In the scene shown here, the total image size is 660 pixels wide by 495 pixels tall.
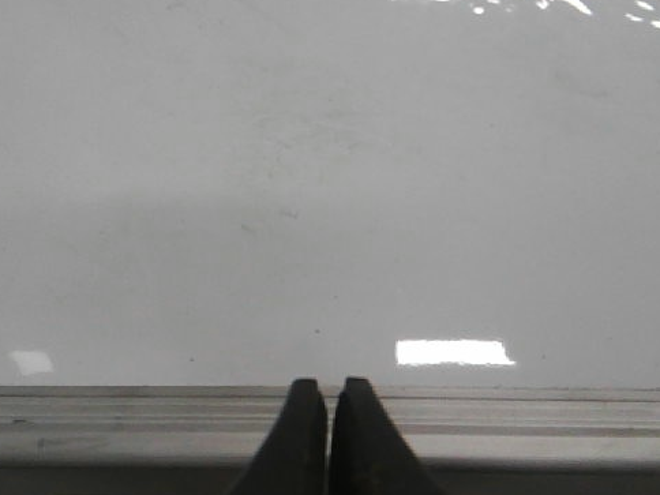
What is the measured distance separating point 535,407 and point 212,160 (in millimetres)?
112

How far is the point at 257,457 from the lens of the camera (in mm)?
88

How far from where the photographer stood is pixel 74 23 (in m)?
0.20

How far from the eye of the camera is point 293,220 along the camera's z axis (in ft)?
0.62

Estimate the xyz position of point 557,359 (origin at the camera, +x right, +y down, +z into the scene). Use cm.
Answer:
(6.1, 3.0, 18.2)

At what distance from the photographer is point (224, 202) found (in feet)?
0.63

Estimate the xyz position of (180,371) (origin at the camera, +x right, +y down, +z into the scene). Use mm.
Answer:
(-41, 34, 187)

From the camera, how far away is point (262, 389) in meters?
0.18

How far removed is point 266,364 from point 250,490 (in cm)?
10.7

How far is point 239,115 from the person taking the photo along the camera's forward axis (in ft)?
0.64

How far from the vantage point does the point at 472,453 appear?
17.8 cm

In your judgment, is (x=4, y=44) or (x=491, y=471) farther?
(x=4, y=44)

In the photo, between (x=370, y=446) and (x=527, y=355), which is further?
(x=527, y=355)

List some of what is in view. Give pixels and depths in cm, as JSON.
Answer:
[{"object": "whiteboard", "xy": [300, 168], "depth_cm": 19.2}]

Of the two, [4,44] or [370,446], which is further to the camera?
[4,44]

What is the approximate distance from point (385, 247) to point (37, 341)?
0.10m

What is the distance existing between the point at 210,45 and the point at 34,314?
92 millimetres

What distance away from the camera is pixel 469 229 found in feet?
0.61
